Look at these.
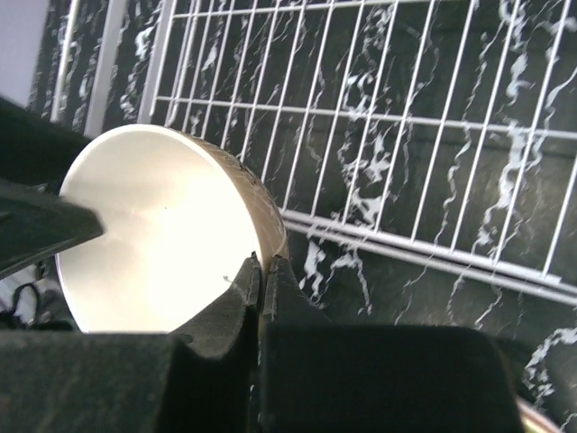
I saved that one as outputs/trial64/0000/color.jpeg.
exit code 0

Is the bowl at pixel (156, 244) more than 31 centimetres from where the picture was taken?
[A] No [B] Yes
A
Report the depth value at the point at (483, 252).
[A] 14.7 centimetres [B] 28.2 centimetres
B
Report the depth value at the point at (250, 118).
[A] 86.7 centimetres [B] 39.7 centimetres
B
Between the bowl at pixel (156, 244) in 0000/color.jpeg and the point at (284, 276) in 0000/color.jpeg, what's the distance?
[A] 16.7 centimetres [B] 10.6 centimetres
B
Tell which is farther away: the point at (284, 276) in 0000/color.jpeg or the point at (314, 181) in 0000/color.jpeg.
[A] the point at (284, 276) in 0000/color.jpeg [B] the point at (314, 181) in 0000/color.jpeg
B
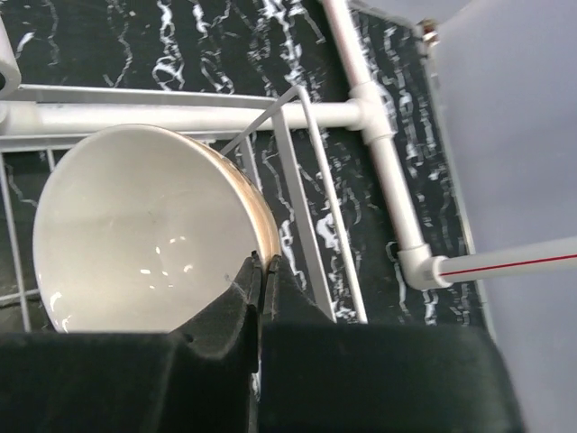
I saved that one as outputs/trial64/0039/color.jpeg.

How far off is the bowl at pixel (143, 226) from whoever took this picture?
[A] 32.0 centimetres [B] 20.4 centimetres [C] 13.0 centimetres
B
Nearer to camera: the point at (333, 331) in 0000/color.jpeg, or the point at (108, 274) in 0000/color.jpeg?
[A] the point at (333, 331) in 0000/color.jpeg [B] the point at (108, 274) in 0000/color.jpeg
A
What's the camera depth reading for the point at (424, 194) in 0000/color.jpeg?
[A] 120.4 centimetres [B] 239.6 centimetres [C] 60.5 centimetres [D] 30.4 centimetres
D
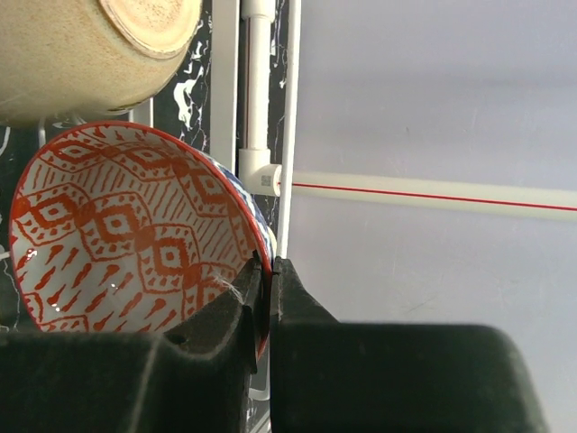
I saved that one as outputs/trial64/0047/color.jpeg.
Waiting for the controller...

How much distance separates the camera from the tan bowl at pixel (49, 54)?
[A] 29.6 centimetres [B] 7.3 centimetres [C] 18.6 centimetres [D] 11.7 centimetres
D
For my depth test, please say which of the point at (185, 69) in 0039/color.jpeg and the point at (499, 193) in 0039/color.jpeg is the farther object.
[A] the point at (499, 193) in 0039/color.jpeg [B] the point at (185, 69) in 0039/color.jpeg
A
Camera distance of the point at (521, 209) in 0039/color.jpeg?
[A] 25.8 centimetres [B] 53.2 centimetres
B
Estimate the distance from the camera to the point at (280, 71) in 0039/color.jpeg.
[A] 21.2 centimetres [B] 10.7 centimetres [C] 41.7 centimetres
C
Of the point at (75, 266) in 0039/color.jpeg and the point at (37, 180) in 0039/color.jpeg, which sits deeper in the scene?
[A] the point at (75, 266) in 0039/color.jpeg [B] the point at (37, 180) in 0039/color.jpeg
B
